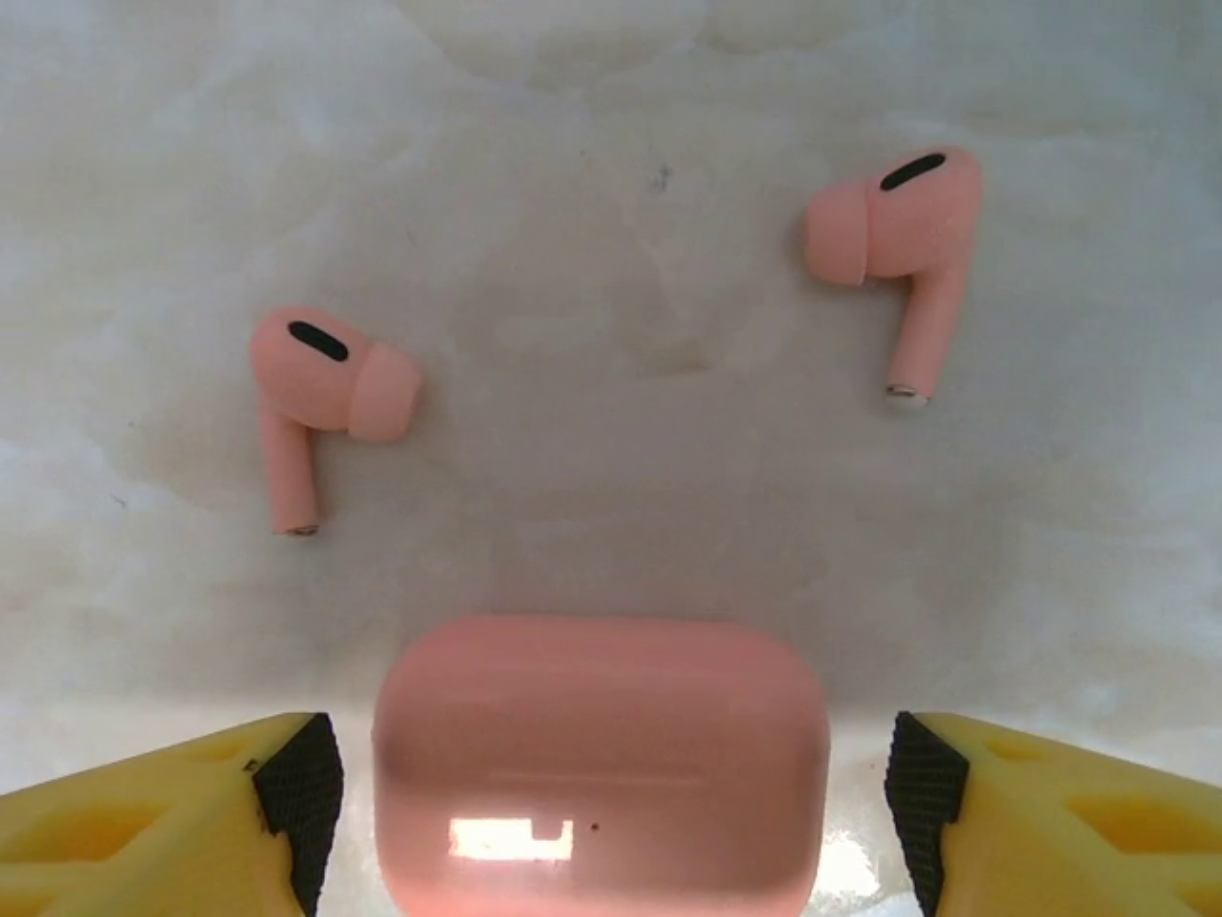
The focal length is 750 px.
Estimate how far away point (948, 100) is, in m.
0.10
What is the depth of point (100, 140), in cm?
10.6
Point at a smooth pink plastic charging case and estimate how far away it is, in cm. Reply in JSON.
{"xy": [575, 765], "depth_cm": 9.0}
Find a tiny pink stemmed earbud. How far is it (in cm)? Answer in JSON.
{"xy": [325, 377], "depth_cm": 9.6}
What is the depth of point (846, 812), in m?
0.11
